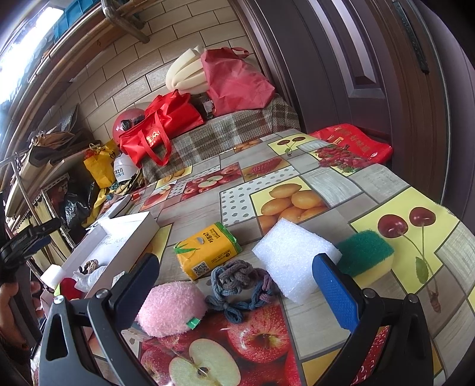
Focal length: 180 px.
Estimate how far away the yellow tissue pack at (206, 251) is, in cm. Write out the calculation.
Physical span ≈ 7.2 cm
Opposite edges: (180, 266), (234, 236)
Span in the image = sqrt((234 - 180)^2 + (266 - 236)^2) = 62 px
Distance = focal length * physical span / span in the image = 180 * 7.2 / 62 = 20.9 cm
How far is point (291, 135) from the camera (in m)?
0.526
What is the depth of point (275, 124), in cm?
66.9
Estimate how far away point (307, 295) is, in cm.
11.4
